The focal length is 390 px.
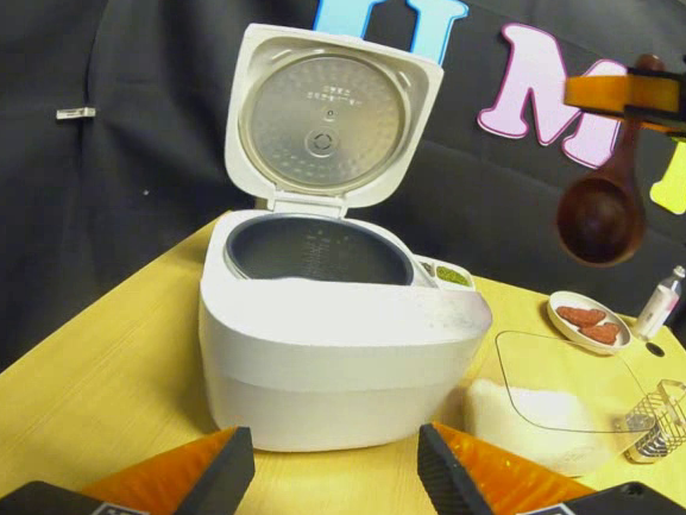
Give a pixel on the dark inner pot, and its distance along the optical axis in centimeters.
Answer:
(319,247), 49.6 centimeters

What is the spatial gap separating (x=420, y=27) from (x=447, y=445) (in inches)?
31.80

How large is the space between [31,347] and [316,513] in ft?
2.879

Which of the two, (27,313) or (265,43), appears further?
(27,313)

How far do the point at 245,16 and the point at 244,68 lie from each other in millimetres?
479

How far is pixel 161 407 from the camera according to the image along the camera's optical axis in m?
0.315

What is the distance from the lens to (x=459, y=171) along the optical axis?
2.466 feet

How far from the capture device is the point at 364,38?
660 mm

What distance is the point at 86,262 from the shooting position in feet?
2.627

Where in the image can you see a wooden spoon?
[602,212]

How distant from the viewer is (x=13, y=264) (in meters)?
0.604

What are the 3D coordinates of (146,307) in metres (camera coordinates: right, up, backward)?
(-0.262, -0.075, -0.457)

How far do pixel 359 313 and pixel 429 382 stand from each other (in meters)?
0.087

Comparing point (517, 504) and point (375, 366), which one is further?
point (375, 366)

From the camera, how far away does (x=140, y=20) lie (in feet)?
2.009

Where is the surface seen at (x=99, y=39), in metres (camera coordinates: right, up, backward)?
(-0.540, 0.560, -0.584)

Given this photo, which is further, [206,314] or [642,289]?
[642,289]

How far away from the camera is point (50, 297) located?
0.727 metres

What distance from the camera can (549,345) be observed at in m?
0.512
